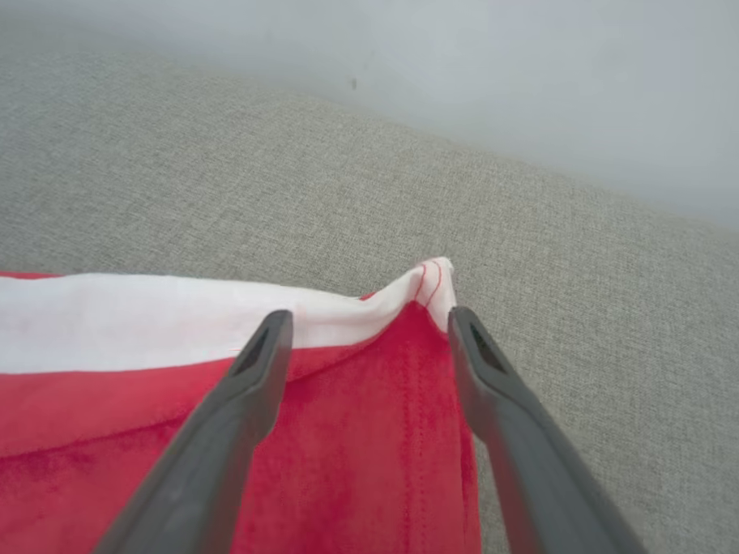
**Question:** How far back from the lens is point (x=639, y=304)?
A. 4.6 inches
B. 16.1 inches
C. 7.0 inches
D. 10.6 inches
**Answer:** C. 7.0 inches

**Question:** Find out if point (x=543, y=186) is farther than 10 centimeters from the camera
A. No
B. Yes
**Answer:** B. Yes

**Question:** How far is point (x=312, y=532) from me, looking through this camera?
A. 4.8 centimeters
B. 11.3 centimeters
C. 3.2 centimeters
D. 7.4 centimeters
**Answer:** B. 11.3 centimeters

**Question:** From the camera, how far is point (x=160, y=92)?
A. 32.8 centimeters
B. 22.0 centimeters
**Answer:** B. 22.0 centimeters

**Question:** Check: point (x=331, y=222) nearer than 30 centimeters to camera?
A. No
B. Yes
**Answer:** B. Yes

